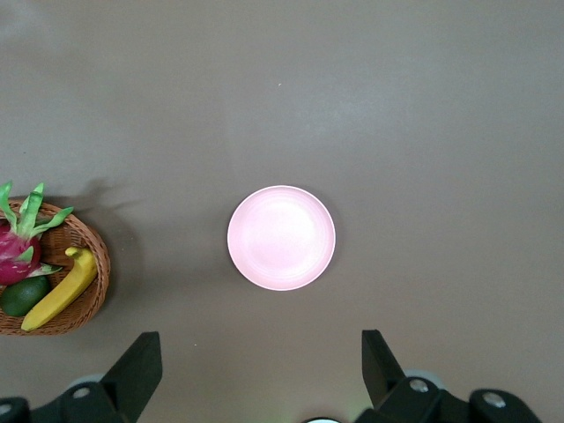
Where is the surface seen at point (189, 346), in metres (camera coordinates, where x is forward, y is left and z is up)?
(0.686, 0.190, -0.271)

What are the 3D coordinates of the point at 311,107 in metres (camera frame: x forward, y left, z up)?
(0.609, -0.049, 0.187)

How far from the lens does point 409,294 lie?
665 millimetres

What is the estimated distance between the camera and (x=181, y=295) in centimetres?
66.8

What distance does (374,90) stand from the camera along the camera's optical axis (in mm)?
603

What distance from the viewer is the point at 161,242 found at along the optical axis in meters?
0.65

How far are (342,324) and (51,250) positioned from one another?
1.872ft

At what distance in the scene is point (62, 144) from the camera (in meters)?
0.62

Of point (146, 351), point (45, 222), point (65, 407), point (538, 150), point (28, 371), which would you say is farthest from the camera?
point (28, 371)

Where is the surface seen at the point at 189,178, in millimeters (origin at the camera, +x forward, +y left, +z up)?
(630, 174, 64)

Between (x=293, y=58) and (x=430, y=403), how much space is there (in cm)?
59.6

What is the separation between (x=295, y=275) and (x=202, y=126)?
32.4 cm

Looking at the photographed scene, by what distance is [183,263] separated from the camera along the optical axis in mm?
657

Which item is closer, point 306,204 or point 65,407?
point 65,407

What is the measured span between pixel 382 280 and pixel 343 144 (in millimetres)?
273

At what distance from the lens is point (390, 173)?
62.7 cm

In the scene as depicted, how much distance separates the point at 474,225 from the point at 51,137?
80.3 centimetres

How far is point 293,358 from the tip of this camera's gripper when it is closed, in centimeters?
57.6

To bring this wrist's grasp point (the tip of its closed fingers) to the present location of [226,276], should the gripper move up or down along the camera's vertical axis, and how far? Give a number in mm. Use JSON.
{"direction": "down", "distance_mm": 63}

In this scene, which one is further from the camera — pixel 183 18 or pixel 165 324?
pixel 165 324

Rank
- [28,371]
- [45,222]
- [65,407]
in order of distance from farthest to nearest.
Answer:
[28,371], [45,222], [65,407]

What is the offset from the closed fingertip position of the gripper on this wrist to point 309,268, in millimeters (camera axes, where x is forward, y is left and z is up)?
(480, -59, -45)

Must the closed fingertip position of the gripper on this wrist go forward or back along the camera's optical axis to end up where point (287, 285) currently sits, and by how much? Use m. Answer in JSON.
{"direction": "forward", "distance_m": 0.482}

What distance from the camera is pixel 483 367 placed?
690 mm

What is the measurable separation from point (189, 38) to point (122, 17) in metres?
0.12

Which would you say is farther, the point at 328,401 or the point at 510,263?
the point at 328,401

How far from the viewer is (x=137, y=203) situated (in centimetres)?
63.8
